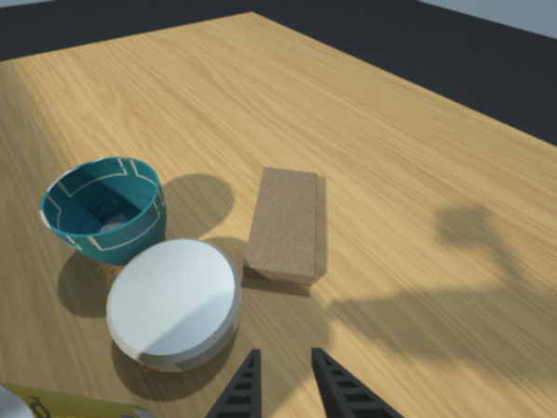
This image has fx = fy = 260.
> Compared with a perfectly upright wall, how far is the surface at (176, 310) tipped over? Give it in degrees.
90
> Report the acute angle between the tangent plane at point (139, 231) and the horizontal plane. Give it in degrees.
87
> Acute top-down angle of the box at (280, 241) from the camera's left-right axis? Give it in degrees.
84
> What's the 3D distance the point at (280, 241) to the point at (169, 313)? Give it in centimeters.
9.8
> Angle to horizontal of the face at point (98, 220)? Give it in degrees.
71
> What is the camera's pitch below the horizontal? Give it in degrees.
49
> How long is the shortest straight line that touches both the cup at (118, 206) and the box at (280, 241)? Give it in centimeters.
6.7
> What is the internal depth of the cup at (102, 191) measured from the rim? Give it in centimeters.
5.3
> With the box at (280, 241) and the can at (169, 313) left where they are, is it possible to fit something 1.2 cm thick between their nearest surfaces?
no
